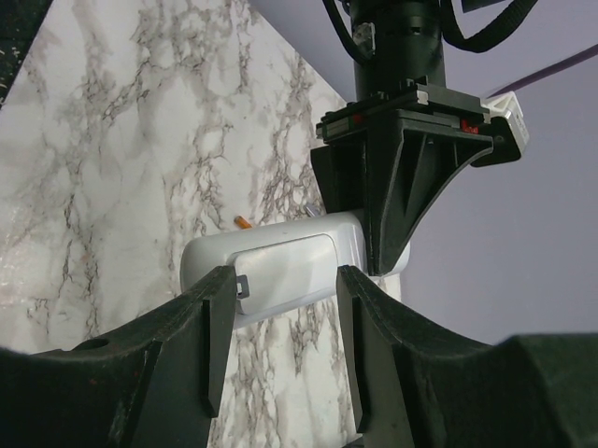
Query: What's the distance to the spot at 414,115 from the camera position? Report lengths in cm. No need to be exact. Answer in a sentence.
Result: In camera coordinates, the spot at 414,115 has a depth of 19 cm.
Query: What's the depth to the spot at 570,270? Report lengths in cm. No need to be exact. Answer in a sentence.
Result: The spot at 570,270 appears at a camera distance of 61 cm.
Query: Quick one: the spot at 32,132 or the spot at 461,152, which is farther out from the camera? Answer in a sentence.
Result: Of the spot at 461,152 and the spot at 32,132, the one farther from the camera is the spot at 32,132.
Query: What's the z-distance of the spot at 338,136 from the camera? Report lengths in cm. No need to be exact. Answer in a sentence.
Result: The camera is separated from the spot at 338,136 by 22 cm.
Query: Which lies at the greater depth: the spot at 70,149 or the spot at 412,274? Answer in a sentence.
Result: Between the spot at 70,149 and the spot at 412,274, the greater distance from the camera belongs to the spot at 412,274.
